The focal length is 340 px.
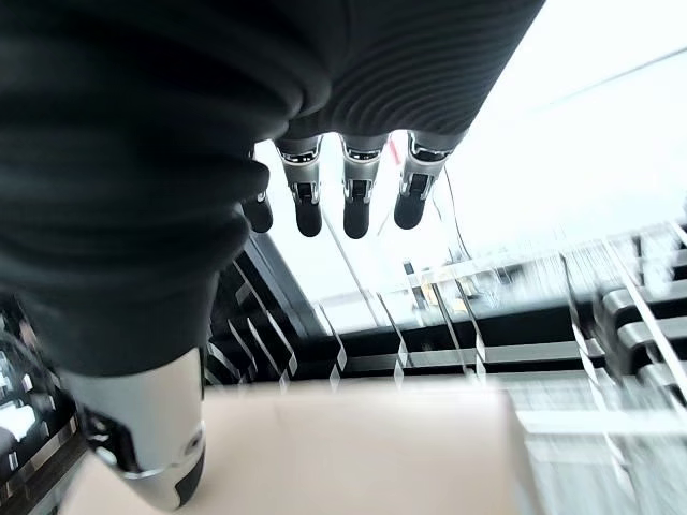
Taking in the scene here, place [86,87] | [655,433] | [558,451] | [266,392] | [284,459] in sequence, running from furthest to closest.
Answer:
[558,451], [655,433], [266,392], [284,459], [86,87]

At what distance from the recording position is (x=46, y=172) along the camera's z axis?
0.133 feet

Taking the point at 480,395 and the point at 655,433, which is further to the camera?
the point at 655,433

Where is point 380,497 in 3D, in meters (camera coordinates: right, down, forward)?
(0.013, 0.056, 0.086)

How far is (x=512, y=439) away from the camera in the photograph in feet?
0.298

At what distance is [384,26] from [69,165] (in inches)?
1.95

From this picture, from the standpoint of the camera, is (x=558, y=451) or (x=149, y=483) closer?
(x=149, y=483)

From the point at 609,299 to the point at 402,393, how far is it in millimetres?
132

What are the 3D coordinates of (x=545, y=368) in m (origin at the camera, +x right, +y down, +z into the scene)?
(0.130, 0.054, 0.203)

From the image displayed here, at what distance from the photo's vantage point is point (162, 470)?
0.271ft

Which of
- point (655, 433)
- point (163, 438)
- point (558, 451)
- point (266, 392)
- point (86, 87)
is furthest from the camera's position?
point (558, 451)

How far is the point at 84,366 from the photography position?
6.2cm

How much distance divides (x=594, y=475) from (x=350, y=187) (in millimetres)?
211

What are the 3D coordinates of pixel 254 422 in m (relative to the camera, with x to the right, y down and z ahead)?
(-0.025, 0.049, 0.115)

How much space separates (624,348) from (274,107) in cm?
19.4

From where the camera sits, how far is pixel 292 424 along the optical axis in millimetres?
111

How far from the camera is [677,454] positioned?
0.157 meters

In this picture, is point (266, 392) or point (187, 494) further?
point (266, 392)

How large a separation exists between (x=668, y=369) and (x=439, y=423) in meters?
0.126

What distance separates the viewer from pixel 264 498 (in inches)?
3.71

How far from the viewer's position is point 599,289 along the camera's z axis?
0.177 meters

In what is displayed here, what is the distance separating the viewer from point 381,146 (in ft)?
0.422

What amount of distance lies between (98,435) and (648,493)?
0.801 ft
